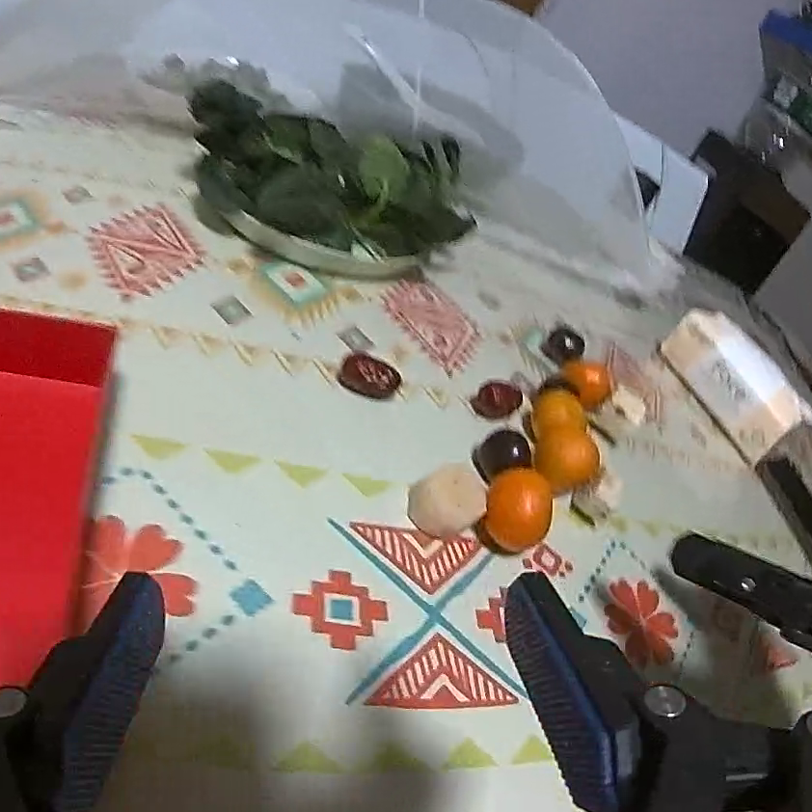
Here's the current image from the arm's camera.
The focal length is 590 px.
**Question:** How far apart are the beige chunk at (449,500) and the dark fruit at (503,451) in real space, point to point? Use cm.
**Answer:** approx. 5.0 centimetres

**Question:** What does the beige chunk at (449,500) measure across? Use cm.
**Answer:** approx. 3.6 centimetres

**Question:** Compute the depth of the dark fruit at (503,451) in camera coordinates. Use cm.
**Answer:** approx. 27.6 centimetres

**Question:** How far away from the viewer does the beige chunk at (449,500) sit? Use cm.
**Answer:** approx. 24.4 centimetres

